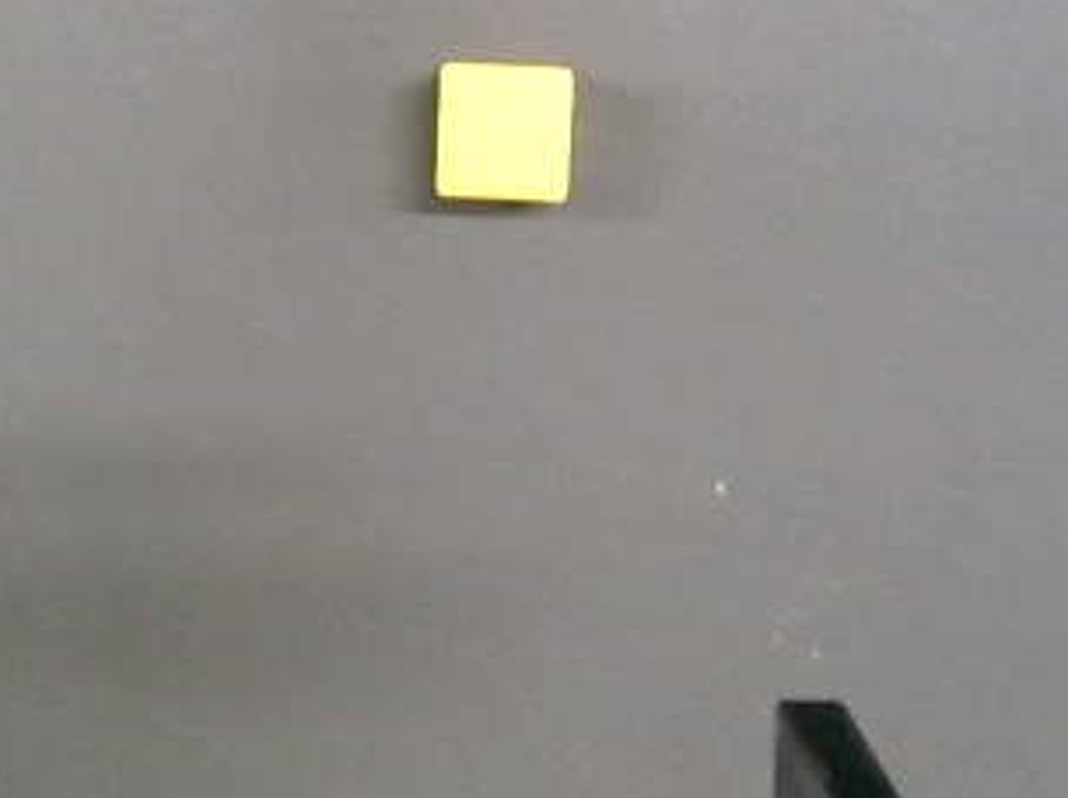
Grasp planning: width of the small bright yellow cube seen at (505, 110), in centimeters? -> 4.9 cm
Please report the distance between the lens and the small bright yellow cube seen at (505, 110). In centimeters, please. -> 51.2 cm
